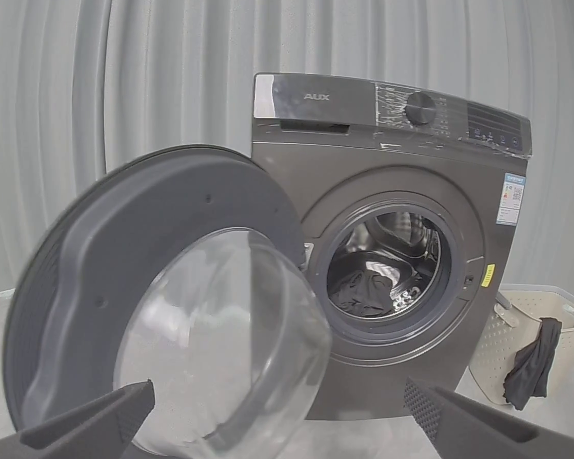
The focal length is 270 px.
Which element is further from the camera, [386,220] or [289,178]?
[386,220]

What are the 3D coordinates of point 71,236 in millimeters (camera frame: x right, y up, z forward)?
(-148, -3, 150)

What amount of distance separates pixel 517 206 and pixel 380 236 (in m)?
0.405

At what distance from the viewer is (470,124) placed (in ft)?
1.442

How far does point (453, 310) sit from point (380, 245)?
320 mm

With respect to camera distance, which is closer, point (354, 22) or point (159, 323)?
point (159, 323)

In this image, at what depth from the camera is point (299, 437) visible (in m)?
0.594

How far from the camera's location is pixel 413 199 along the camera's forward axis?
19.40 inches

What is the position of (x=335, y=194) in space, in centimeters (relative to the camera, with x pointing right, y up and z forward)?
(8.9, 6.5, 48.9)

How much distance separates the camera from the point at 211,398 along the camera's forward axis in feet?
0.634

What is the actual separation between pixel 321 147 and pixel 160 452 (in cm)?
48.6

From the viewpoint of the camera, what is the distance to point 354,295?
72.4 centimetres

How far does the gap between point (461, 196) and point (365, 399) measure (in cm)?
55.7

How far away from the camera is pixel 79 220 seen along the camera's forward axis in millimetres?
155

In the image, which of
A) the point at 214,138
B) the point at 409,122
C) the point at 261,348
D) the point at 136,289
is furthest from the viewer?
the point at 214,138

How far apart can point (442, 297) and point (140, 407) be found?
0.628 metres

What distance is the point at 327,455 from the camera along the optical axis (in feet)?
1.773

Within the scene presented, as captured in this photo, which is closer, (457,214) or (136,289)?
(136,289)

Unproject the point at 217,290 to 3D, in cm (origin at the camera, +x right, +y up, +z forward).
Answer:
(-6.2, -5.4, 22.8)

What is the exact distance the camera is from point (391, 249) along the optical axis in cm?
83.0

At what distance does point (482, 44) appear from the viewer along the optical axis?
2.828 feet

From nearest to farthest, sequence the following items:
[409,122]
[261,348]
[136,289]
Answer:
[136,289], [261,348], [409,122]

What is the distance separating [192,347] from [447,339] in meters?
0.626
